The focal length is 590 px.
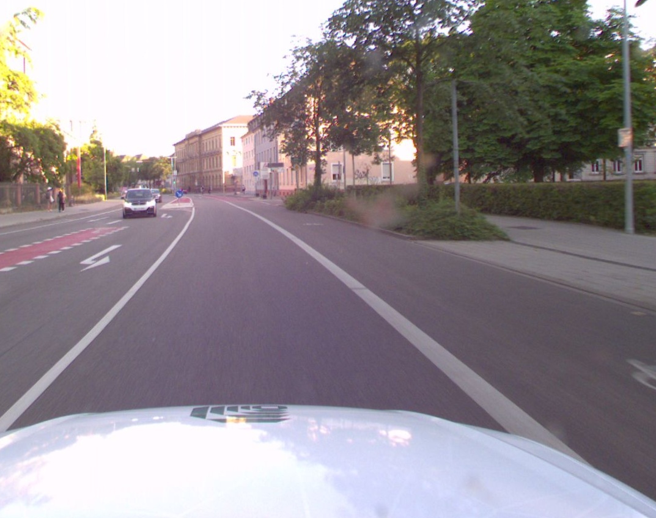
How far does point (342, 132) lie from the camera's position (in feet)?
91.9

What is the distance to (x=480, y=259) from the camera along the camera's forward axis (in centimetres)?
1280

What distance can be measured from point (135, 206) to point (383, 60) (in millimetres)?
16842

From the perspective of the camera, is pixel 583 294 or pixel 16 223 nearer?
pixel 583 294

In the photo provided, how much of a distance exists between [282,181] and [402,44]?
6310cm

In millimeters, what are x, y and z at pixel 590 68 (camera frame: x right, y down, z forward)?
(11434, -8551, 27934)

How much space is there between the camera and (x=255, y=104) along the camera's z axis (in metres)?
33.0

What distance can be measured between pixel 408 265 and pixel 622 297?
3843mm

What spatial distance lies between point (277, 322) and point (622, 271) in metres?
6.99

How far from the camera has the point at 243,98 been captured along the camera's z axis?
3332 cm

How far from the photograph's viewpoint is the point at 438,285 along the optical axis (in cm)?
934

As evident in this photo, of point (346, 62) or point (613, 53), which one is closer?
point (346, 62)

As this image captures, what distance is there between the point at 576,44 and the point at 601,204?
16.4 meters

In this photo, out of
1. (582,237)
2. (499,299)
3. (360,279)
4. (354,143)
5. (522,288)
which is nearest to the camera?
(499,299)

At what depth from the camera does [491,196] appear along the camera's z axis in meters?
26.5

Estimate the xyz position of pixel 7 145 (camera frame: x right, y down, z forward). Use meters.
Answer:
(-27.61, -9.49, 46.42)

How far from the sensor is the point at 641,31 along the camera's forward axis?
28663 millimetres

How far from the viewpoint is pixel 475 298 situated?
849 cm

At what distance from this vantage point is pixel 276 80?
116 feet

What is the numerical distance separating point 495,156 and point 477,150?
931mm

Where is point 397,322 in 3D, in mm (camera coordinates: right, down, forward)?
(681, 649, 6774)

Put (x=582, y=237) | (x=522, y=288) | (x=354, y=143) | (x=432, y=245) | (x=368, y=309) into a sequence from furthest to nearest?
(x=354, y=143) → (x=582, y=237) → (x=432, y=245) → (x=522, y=288) → (x=368, y=309)

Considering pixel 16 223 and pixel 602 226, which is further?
pixel 16 223
